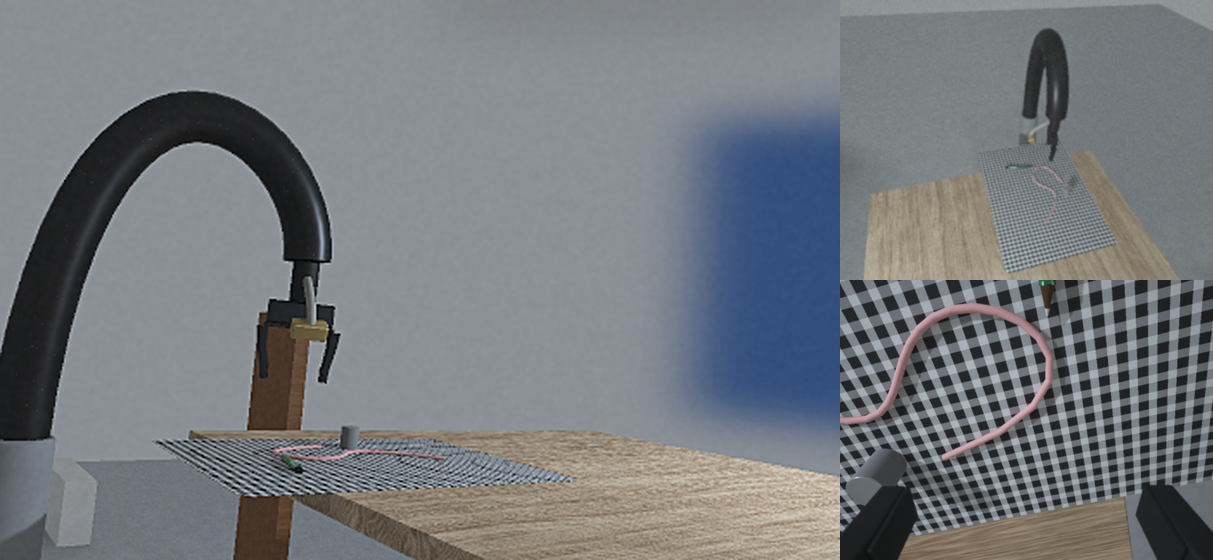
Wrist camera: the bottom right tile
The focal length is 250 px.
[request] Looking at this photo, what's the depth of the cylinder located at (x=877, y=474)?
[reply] about 18.2 cm
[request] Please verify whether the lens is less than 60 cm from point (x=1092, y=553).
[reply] yes
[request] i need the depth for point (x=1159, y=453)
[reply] about 21.6 cm
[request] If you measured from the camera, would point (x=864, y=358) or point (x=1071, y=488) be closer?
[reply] point (x=864, y=358)
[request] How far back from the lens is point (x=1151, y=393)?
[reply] about 18.9 cm
